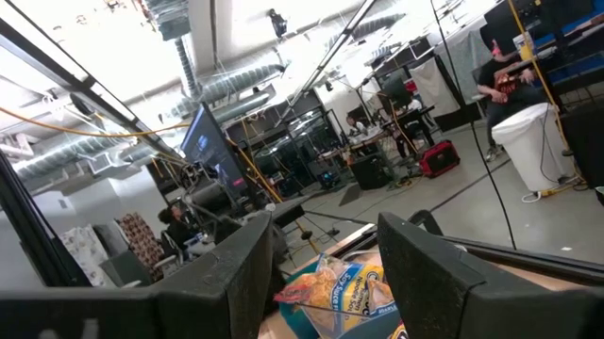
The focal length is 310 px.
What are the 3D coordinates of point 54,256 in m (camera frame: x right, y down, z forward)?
(-0.547, 0.192, 0.674)

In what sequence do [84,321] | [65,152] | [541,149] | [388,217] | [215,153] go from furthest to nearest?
1. [65,152]
2. [541,149]
3. [215,153]
4. [388,217]
5. [84,321]

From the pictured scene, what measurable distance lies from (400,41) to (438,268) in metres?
5.261

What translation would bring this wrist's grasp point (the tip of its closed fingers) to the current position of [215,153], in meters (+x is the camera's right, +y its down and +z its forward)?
(-0.365, -0.088, 1.177)

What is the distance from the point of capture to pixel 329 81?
16.197 ft

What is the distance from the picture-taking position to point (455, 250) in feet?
0.246

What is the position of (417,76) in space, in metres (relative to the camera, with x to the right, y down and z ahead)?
(1.650, -1.317, 4.264)

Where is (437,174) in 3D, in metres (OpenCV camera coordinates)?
(1.669, 0.051, 3.695)

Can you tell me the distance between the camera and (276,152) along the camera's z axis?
4938 millimetres

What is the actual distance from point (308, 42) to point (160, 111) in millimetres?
2250

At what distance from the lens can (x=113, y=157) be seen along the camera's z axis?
4.278 metres

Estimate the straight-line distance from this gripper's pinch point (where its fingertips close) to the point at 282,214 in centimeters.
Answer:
115.3

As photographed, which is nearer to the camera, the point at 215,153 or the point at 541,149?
the point at 215,153

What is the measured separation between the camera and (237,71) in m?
4.094

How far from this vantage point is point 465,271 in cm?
6.4

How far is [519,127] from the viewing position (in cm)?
214.8

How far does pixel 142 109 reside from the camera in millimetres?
4014

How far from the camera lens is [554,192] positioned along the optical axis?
217.0cm

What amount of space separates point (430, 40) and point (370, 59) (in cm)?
91.7

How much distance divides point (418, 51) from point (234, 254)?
5270 millimetres

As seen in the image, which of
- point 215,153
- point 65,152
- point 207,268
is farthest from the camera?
point 65,152

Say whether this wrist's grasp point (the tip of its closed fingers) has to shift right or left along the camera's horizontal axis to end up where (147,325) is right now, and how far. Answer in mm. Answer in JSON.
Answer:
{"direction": "left", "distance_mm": 28}

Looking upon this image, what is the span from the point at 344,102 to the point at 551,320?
5.135m

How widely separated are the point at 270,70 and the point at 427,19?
245.8 cm

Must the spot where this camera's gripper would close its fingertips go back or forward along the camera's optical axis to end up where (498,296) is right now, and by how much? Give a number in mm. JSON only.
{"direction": "back", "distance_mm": 56}

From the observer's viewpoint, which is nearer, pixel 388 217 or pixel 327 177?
pixel 388 217

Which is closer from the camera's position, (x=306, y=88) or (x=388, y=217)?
(x=388, y=217)
